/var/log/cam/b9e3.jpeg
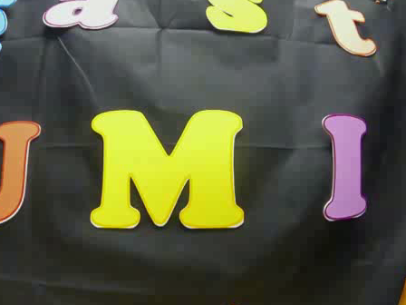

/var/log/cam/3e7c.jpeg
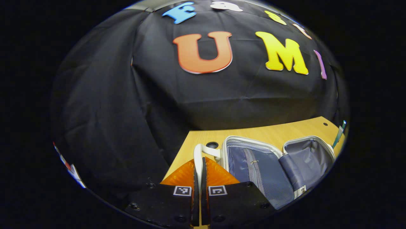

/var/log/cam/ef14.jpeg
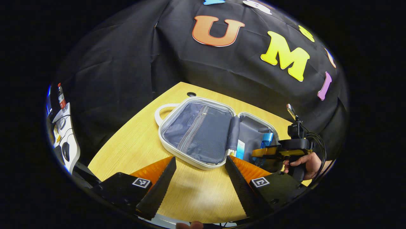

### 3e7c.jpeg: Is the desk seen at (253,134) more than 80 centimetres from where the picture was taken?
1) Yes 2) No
2)

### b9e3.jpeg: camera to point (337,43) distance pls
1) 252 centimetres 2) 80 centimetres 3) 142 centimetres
2)

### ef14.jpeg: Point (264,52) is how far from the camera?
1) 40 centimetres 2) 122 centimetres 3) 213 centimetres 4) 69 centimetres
1)

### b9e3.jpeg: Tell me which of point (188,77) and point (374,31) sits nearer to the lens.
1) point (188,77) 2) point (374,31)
1)

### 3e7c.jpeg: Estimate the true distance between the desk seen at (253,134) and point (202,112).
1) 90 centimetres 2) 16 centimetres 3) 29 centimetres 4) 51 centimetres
3)

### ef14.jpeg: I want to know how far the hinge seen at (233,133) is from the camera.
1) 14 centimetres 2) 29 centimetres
2)

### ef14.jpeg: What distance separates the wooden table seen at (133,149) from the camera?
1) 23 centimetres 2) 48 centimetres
1)

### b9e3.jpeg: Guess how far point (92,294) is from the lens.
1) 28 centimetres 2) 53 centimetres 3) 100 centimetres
2)

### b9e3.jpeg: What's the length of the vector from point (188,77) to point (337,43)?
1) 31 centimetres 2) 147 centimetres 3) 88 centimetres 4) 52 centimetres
4)

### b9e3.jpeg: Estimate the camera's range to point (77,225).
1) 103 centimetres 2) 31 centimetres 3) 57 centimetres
3)

